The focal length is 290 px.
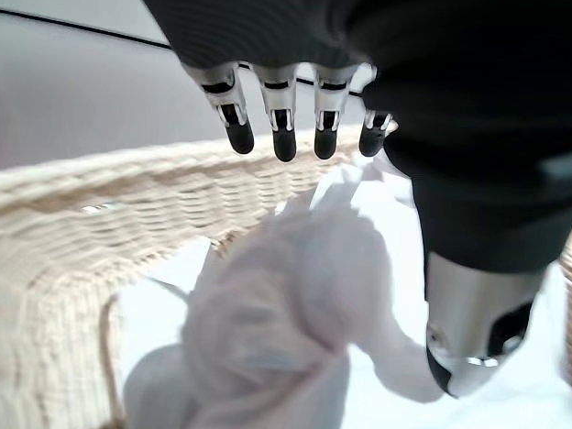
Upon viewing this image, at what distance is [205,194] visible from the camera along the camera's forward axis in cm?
20.1

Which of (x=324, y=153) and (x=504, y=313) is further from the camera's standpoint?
(x=324, y=153)

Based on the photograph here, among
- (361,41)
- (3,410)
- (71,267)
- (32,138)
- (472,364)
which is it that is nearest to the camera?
(361,41)

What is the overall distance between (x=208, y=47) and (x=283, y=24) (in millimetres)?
24

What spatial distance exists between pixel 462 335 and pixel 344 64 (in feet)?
0.275

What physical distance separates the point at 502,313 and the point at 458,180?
39 mm

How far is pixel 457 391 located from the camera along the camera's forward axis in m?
0.090

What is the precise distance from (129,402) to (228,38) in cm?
19.7

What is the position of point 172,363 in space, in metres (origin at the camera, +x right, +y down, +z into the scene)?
(-0.068, 0.090, 0.169)

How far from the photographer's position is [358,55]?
62 millimetres

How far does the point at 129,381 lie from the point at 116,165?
0.131m

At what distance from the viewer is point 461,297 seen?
0.070m

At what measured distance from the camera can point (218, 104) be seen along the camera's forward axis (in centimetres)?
12.8

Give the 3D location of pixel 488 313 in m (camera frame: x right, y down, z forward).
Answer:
(0.050, 0.024, 0.069)

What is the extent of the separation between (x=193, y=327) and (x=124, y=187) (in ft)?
0.316

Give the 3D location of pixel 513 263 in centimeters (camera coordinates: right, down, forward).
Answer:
(4.8, 1.0, 5.9)

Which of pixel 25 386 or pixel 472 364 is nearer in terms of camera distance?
pixel 472 364

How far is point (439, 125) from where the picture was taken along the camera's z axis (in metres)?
0.052

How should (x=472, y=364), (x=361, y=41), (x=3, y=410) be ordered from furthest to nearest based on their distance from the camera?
(x=3, y=410) → (x=472, y=364) → (x=361, y=41)

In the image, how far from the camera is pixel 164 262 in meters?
0.207

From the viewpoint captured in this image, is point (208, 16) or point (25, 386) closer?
point (208, 16)

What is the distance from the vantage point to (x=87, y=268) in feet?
0.631

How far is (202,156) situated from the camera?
18.9 cm
